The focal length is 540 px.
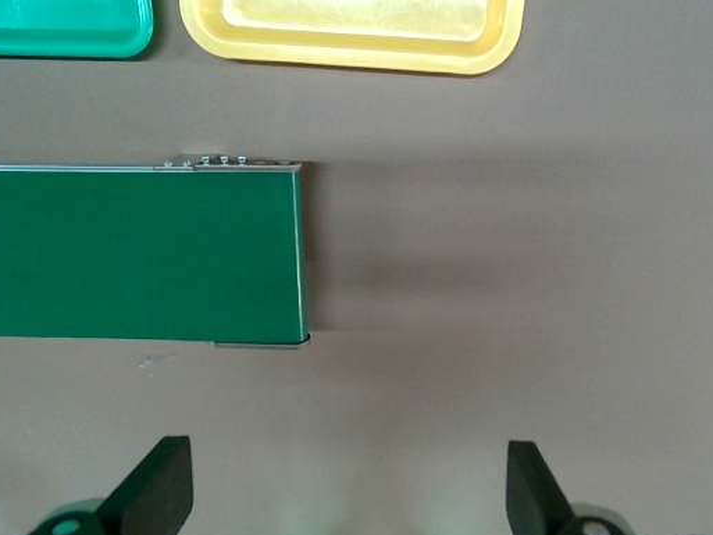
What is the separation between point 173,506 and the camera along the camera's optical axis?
0.465 ft

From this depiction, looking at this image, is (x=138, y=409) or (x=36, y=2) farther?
(x=138, y=409)

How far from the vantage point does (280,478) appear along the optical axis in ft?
2.036

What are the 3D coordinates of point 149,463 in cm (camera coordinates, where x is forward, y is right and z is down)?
(13.6, -5.1, 4.8)

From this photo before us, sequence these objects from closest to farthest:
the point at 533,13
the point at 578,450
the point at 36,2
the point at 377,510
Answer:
1. the point at 533,13
2. the point at 36,2
3. the point at 578,450
4. the point at 377,510

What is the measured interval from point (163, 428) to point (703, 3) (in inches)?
25.88

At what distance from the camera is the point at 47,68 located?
0.476m

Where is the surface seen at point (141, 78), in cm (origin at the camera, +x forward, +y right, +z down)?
(47.1, -18.6, -16.4)

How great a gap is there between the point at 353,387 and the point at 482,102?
0.310 m

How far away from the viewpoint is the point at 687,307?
19.66 inches

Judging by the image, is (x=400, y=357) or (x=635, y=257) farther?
(x=400, y=357)

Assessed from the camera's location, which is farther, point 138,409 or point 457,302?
point 138,409

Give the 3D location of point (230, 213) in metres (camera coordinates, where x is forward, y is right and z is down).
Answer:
(0.438, -0.101, -0.044)

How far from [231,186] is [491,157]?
0.729 feet

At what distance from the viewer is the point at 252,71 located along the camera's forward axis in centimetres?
45.9

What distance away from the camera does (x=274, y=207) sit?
0.434 m

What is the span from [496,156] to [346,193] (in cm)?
13.8

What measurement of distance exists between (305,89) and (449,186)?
0.498ft

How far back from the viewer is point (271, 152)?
484 mm

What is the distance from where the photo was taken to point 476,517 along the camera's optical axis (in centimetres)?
61.7

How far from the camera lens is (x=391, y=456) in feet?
1.953

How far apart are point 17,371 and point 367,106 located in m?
0.470

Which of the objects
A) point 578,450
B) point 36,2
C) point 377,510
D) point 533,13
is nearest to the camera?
point 533,13
